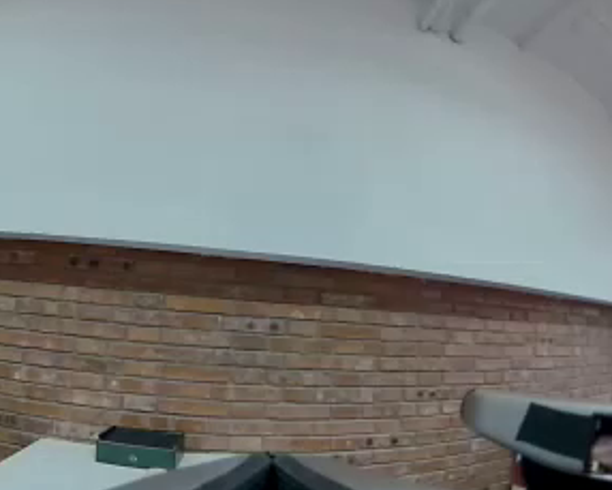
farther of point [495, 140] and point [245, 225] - Point [495, 140].
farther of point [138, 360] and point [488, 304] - Point [488, 304].
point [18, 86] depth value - 95.0 centimetres.
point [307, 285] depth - 118.2 centimetres.
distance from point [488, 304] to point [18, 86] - 221.1 centimetres.
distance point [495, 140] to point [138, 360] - 185.6 centimetres.
